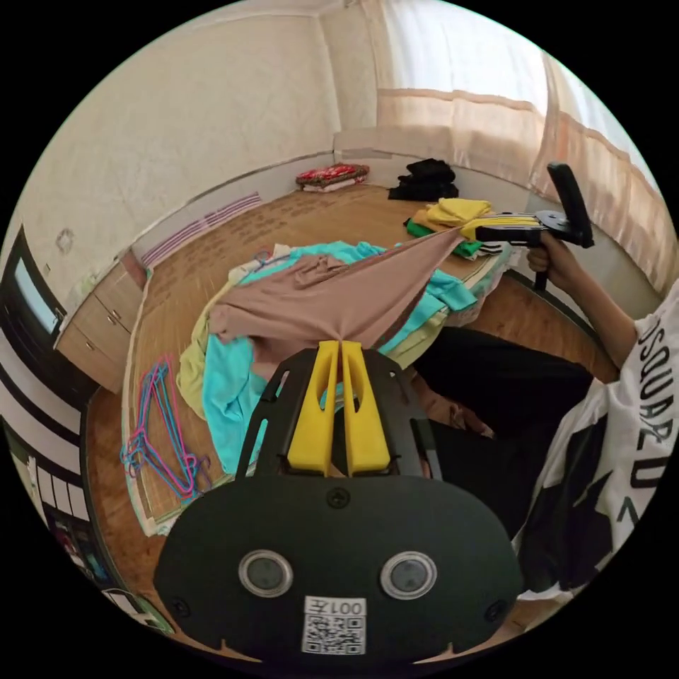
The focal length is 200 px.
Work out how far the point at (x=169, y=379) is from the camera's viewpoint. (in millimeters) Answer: The depth is 517 millimeters.
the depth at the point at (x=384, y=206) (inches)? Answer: About 44.5 inches from the camera.
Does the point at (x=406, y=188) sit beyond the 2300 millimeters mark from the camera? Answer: No
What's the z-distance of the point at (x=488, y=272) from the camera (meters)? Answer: The depth is 0.659 meters.
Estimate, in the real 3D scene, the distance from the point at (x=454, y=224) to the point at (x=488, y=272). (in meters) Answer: Roughly 0.239 meters.
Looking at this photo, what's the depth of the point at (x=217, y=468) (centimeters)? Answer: Maybe 35.7 centimeters.
